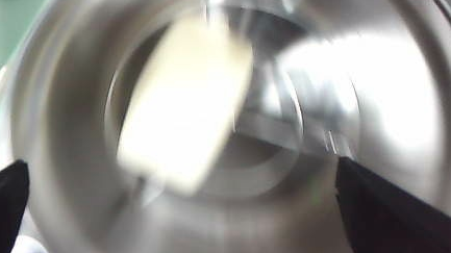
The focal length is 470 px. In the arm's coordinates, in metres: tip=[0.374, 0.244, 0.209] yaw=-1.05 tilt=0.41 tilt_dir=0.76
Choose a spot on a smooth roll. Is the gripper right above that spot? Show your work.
Smooth roll: pixel (184, 100)
Where the gripper would land: (197, 146)
Offset right in the picture ≈ -0.005 m
Offset up in the picture ≈ 0.017 m
Picture right, in the arm's axes = (cos(yaw), sin(yaw)) = (cos(-1.05), sin(-1.05)) = (0.498, -0.867)
Picture up, in the arm's axes = (-sin(yaw), cos(yaw)) = (0.867, 0.498)
Move = offset right * picture right + offset up * picture up = -0.005 * (0.498, -0.867) + 0.017 * (0.867, 0.498) = (0.012, 0.013) m
Goal = tip + move = (0.374, 0.244) + (0.012, 0.013) = (0.386, 0.257) m
Distance to move = sqrt(0.012^2 + 0.013^2) = 0.018 m
Lined up (within 0.02 m)? 0.018 < 0.02, so yes
